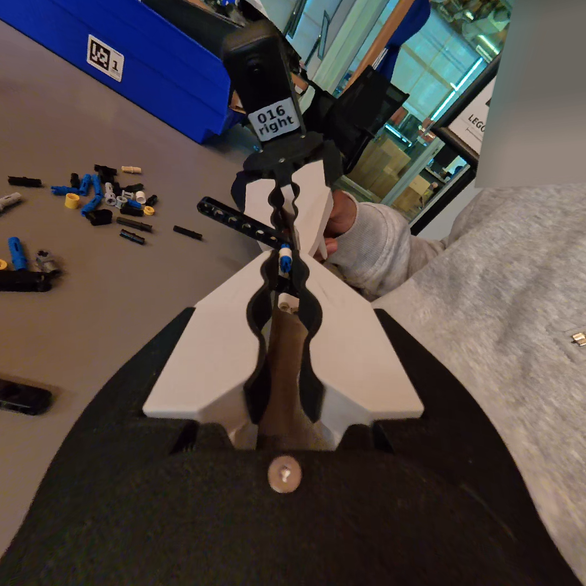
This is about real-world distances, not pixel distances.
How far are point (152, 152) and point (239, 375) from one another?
32.1 cm

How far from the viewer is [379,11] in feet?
12.901

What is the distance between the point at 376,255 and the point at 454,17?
597.6cm

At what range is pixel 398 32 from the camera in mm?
2064

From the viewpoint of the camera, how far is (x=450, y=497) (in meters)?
0.050

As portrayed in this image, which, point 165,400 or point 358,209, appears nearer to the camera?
point 165,400

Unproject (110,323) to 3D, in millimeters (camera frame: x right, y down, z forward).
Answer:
(-101, 17, 158)

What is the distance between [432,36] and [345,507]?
620.9 centimetres

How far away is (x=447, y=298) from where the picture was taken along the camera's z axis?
247 mm

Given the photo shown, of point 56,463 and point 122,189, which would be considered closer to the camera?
point 56,463

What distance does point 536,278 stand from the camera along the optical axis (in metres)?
0.188

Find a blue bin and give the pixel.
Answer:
(97, 35)

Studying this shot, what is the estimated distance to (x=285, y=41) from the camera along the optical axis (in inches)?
51.50

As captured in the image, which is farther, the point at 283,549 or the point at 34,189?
the point at 34,189

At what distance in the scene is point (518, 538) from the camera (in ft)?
0.159

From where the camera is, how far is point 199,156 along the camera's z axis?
357 mm

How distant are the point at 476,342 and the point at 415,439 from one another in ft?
0.578

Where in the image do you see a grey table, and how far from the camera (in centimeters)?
[97,308], 15.9 centimeters

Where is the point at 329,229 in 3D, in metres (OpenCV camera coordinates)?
(0.038, -0.068, 0.299)
